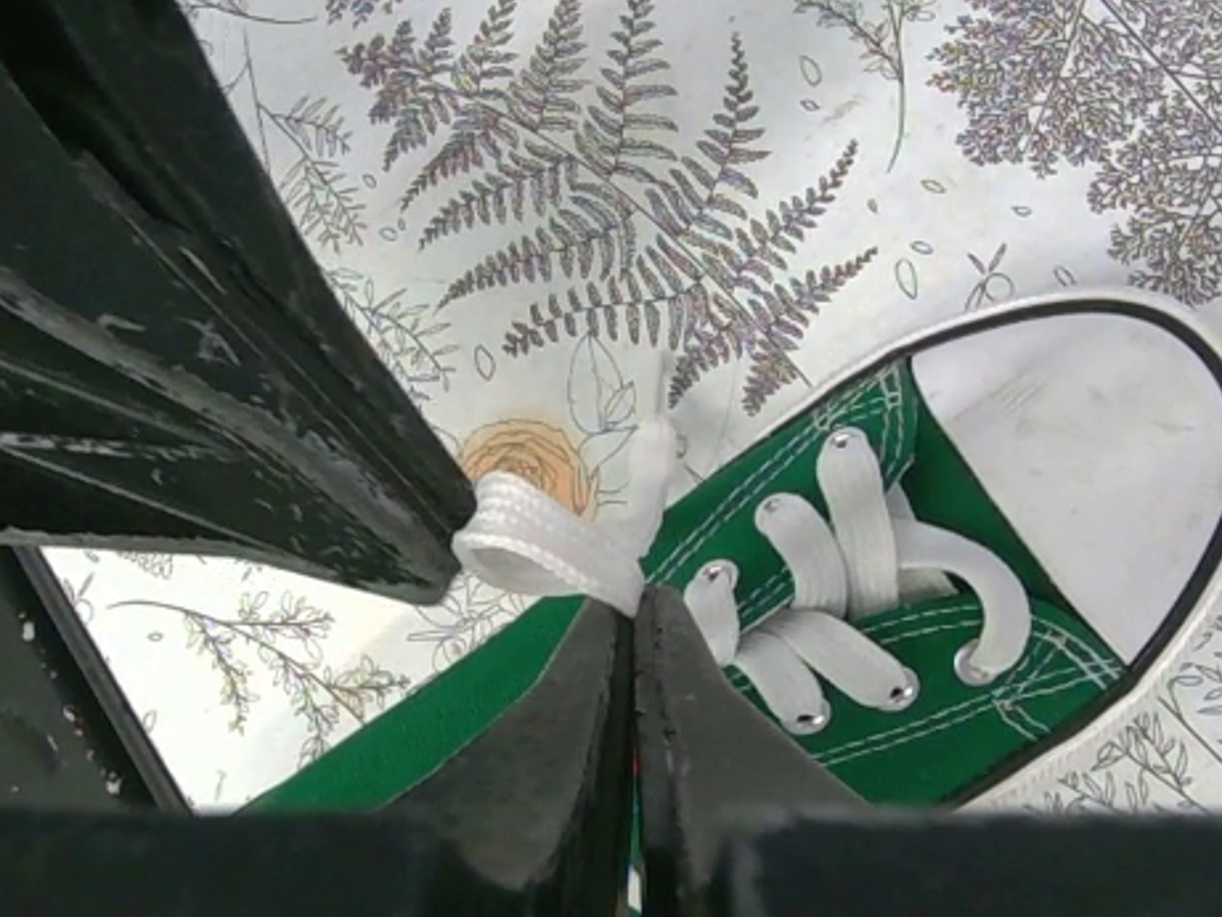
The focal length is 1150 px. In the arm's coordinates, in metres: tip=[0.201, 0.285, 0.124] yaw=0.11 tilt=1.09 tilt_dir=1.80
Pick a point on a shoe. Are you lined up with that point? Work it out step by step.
Shoe: at (947, 563)
Going straight down, the gripper lands at: (760, 654)
Gap right in the picture ~ 0.041 m
Gap up in the picture ~ 0.013 m
Picture right, in the arm's axes = (cos(yaw), sin(yaw)) = (cos(0.11), sin(0.11)) = (0.994, 0.110)
Picture up, in the arm's axes = (-sin(yaw), cos(yaw)) = (-0.110, 0.994)
Move = gap right * picture right + gap up * picture up = 0.041 * (0.994, 0.110) + 0.013 * (-0.110, 0.994) = (0.039, 0.017) m
Target = tip + move = (0.201, 0.285) + (0.039, 0.017) = (0.240, 0.302) m
Length of the move = sqrt(0.039**2 + 0.017**2) = 0.043 m
Lined up (within 0.02 m)? 0.043 >= 0.02, so no
